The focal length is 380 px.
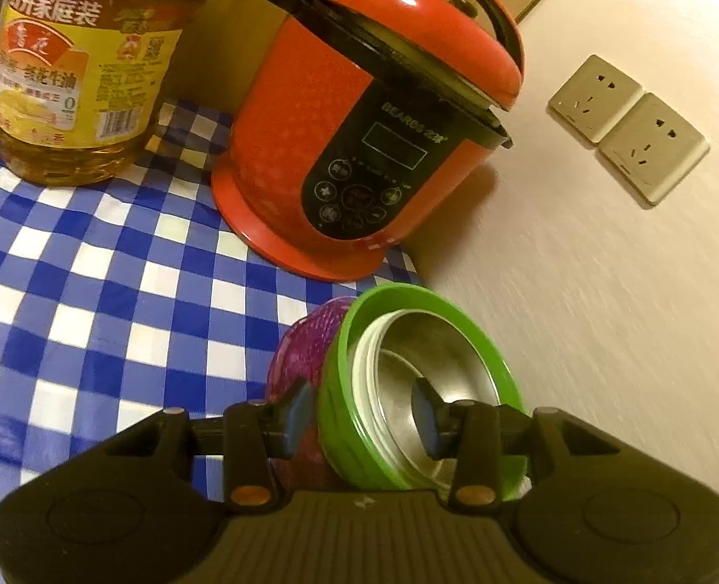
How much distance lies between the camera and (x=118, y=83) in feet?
0.658

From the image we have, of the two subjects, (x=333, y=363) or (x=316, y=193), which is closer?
(x=333, y=363)

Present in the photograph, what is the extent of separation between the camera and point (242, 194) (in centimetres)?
32.7

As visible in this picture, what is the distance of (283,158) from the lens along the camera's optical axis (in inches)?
10.61

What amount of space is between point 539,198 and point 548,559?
0.374 meters

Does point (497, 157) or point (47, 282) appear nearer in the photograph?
point (47, 282)

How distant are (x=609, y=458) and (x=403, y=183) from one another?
0.787ft

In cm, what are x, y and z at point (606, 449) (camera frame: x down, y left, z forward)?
(3.7, -5.7, 7.0)

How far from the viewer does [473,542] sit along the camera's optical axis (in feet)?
0.157

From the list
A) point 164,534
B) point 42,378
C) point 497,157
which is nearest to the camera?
point 164,534

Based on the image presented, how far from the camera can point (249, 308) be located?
0.953ft

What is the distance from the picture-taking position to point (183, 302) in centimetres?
25.8

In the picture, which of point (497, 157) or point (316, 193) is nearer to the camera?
point (316, 193)

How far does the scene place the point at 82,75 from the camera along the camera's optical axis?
0.174m

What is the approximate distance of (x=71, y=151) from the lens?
0.711ft

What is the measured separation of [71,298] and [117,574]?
23.1 cm

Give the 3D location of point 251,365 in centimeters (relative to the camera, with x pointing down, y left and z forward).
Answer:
(5.2, 7.6, 26.0)

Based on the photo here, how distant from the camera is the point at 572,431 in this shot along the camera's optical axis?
84mm

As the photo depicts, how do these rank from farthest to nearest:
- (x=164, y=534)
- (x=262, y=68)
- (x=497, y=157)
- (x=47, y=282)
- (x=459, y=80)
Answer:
(x=497, y=157) > (x=262, y=68) > (x=459, y=80) > (x=47, y=282) > (x=164, y=534)

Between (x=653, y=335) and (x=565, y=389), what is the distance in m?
0.095

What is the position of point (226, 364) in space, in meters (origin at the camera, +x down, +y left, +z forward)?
(0.050, 0.091, 0.249)

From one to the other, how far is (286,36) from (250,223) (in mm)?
163

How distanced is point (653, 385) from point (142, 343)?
378 mm
